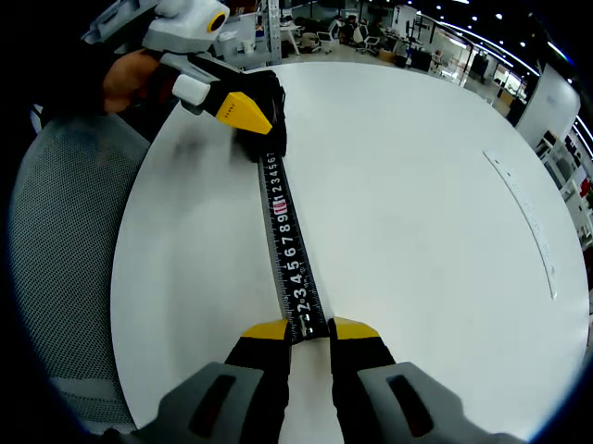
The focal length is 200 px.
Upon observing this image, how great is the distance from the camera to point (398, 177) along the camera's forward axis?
188mm

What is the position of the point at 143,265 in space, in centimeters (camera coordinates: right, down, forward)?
(-15.9, 3.8, 14.5)

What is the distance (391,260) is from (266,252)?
100mm

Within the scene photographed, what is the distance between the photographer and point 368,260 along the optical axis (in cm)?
14.6

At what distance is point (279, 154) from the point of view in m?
0.187

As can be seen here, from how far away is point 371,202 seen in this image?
17.2cm

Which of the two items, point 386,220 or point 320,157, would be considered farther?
point 320,157

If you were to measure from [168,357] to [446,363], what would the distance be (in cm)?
22.9

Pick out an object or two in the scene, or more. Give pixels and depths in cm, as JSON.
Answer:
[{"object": "case", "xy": [276, 135], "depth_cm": 17.8}, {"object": "blade", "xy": [283, 235], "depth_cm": 14.5}]

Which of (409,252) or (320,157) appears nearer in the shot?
(409,252)

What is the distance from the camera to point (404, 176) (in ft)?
0.619

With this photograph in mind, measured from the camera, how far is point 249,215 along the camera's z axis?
0.167m

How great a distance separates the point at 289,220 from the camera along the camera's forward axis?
0.152 m

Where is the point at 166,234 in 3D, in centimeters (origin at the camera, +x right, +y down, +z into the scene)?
(-13.6, 0.7, 16.0)

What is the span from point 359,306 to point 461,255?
118 millimetres

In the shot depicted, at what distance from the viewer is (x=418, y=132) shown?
0.768 ft

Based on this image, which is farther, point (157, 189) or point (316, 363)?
point (157, 189)

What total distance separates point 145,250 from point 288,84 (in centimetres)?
37.0
